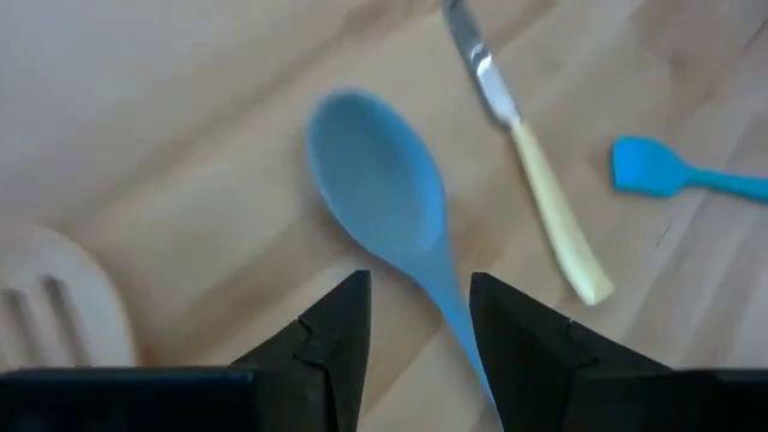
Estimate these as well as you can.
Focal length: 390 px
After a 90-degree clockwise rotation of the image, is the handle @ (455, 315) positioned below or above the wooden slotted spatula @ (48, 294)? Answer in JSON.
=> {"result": "below"}
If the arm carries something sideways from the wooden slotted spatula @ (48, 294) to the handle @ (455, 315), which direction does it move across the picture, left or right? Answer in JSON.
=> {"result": "right"}
